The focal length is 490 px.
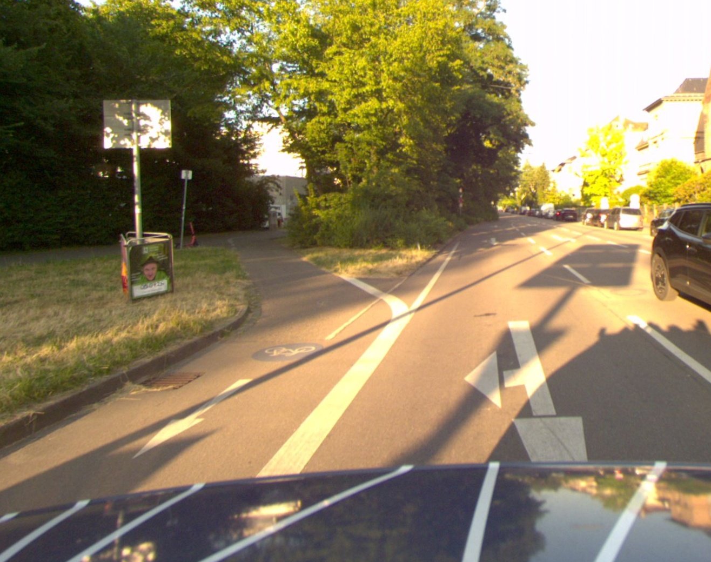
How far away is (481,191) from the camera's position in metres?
58.0

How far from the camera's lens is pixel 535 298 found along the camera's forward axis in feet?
28.3

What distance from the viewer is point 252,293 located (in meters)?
10.9

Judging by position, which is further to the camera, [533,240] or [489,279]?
[533,240]

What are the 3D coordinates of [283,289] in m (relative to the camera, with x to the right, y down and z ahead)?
(-1.30, 0.14, 11.29)

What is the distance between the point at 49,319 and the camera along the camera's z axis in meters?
8.57

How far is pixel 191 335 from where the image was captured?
7.08 metres

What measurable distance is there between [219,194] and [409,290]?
24242mm

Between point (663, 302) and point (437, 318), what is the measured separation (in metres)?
3.48

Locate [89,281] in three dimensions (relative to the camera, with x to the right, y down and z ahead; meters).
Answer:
(-5.28, -0.09, 12.58)

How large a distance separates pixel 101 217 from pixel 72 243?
162 centimetres

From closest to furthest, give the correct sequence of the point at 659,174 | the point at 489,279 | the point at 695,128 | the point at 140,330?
the point at 140,330 → the point at 489,279 → the point at 659,174 → the point at 695,128

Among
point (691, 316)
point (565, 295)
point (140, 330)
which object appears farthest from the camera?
point (565, 295)

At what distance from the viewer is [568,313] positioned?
714cm

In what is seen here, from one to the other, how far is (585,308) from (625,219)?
25.4 metres

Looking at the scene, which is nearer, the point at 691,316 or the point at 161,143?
the point at 691,316

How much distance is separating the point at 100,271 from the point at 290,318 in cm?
740

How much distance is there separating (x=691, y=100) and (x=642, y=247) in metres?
43.0

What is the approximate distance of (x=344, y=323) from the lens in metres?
8.08

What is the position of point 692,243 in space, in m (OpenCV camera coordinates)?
(4.48, -0.43, 5.65)

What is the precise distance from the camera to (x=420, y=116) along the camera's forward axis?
19193 mm

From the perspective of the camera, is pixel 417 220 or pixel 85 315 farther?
pixel 417 220

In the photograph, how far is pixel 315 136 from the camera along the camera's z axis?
19240 millimetres
